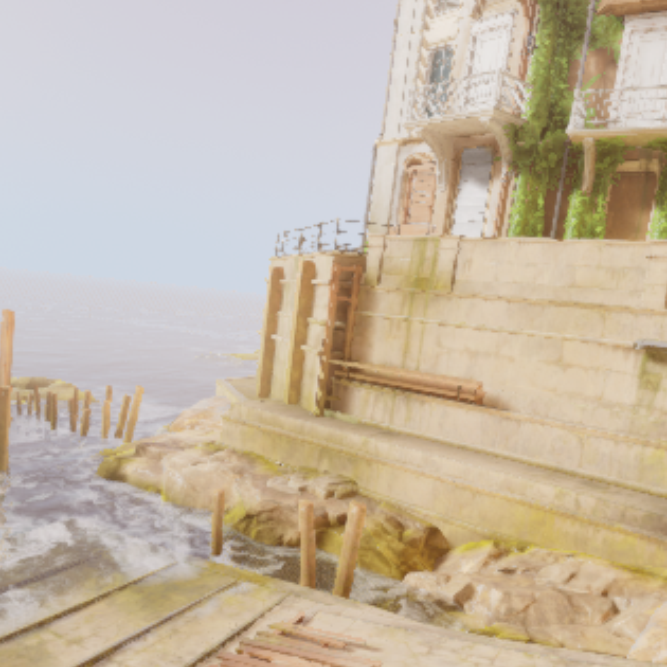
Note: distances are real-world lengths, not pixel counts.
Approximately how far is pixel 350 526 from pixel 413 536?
105 inches

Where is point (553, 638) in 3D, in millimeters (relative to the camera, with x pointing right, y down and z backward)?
(4139, 5921, -13302)

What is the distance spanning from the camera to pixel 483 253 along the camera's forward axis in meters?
19.3

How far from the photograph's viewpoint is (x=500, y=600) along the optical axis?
14137mm

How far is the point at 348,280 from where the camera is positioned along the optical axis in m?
21.5

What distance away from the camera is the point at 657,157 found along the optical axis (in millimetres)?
21747

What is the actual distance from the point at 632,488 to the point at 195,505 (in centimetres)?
1115

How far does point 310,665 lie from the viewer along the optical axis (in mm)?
10713

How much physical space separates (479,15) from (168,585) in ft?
69.8

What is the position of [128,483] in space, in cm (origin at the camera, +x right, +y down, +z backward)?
(-660, 484, -2058)

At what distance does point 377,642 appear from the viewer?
39.5 ft

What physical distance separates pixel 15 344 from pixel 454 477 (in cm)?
5659

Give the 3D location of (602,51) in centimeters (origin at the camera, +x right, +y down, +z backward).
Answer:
(792, -840, -2277)

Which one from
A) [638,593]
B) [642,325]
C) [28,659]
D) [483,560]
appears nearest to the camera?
[28,659]

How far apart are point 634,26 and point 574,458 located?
1325 cm

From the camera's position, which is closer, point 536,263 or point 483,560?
point 483,560

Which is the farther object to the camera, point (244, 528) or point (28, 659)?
point (244, 528)

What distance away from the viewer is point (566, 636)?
1321 centimetres

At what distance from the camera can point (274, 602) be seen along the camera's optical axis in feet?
44.4

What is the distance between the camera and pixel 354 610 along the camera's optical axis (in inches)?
528

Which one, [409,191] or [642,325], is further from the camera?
[409,191]

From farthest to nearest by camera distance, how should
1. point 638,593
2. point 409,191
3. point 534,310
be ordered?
point 409,191 → point 534,310 → point 638,593

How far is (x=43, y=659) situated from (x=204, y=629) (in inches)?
117
